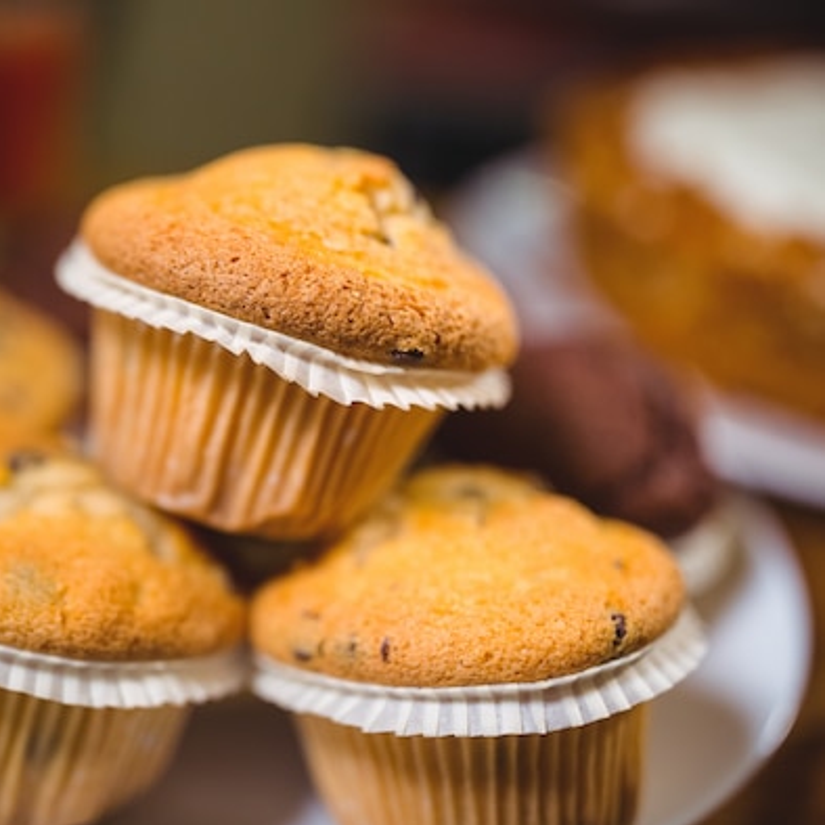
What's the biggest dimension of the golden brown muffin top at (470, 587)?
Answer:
Approx. 0.068 m
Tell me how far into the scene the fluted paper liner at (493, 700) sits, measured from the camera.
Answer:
Approx. 0.342 m
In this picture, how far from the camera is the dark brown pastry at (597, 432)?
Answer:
Approx. 0.425 m
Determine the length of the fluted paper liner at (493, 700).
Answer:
Approx. 0.068 m
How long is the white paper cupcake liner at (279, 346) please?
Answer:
Approx. 0.074 m
